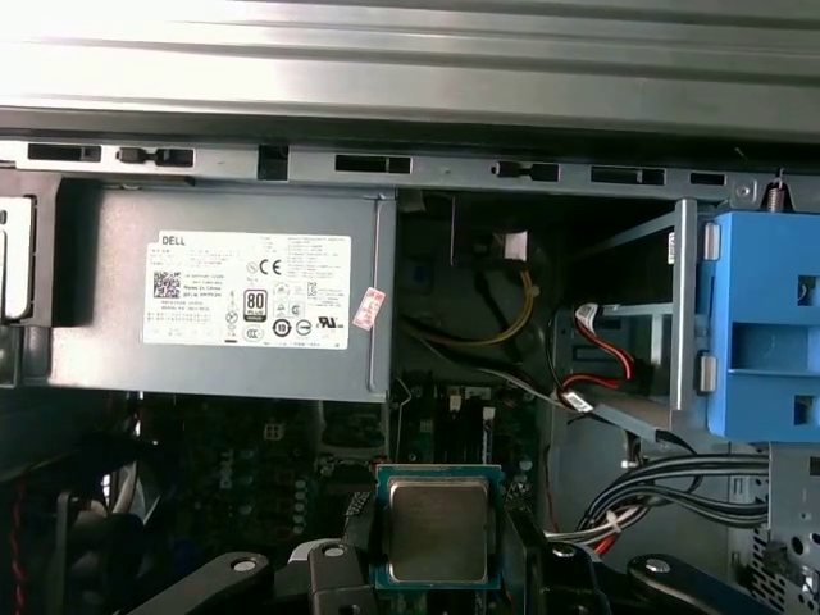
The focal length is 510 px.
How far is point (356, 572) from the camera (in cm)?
10.1
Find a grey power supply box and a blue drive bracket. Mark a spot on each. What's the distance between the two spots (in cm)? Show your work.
Grey power supply box: pixel (219, 295), depth ≈ 19.1 cm
Blue drive bracket: pixel (769, 327), depth ≈ 18.2 cm
Difference across the image ≈ 20.3 cm
Depth difference = 19.1 − 18.2 = 0.9 cm
Total distance = √(difference across the image² + depth difference²) = √(20.3² + 0.9²) = 20.3 cm
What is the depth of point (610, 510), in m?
0.279
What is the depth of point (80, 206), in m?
0.191
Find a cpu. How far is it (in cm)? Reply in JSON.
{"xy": [438, 525], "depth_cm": 15.0}
